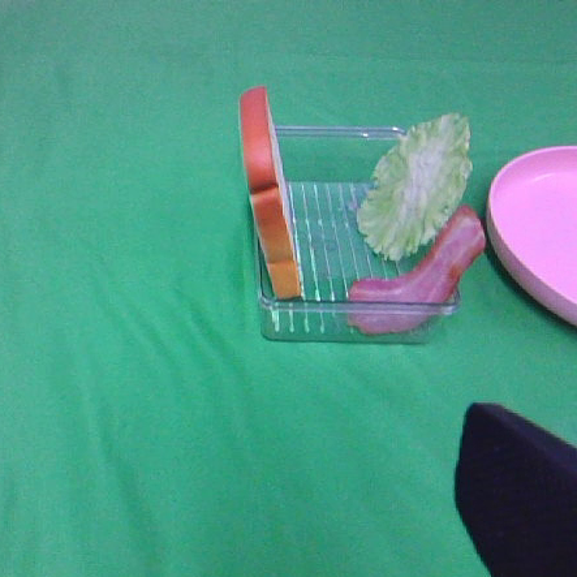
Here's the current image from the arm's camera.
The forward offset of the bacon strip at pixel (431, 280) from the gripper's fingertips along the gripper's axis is 12.6 in.
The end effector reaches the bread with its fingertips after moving 1.7 in right, 0.3 in up and 12.3 in forward.
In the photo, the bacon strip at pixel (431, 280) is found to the right of the gripper.
